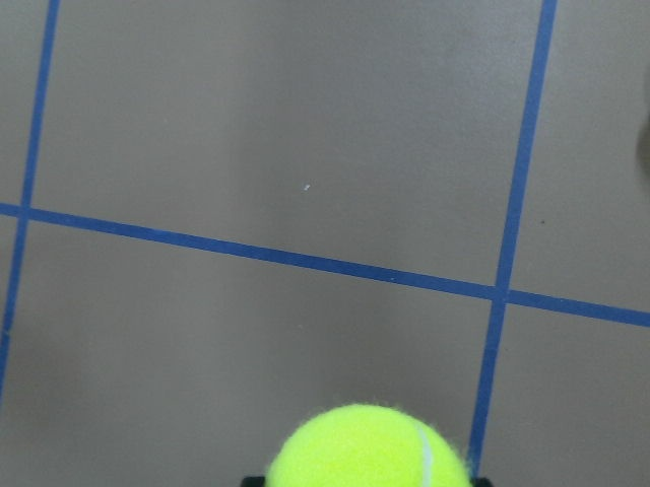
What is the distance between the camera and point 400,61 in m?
0.37

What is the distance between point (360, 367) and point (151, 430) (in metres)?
0.18

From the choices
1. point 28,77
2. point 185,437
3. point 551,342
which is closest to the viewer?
point 551,342

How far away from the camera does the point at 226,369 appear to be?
0.39m

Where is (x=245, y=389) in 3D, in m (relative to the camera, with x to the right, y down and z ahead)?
(-0.065, 0.120, 0.382)

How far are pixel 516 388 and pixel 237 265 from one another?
23.7 cm

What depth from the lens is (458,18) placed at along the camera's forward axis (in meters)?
0.36

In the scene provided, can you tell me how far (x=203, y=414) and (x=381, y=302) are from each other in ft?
0.57

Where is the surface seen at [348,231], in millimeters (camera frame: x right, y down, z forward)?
(19, -8, 372)

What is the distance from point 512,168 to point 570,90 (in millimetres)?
71

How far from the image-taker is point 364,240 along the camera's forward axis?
37.0 centimetres

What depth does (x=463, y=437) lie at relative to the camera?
35.6cm

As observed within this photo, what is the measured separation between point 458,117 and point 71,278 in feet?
1.15

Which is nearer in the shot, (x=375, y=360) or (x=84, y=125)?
(x=375, y=360)

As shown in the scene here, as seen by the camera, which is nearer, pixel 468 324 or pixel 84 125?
pixel 468 324

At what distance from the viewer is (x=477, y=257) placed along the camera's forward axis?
357 mm

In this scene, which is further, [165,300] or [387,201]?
[165,300]

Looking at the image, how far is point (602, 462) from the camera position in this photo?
0.34 m

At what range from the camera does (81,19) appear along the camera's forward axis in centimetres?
41.2

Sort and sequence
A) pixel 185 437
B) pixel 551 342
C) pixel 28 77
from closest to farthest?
pixel 551 342 → pixel 185 437 → pixel 28 77

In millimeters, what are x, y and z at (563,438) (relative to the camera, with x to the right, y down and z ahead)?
(176, 146, 345)

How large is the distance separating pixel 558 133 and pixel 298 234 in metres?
0.21

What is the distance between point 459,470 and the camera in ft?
0.45
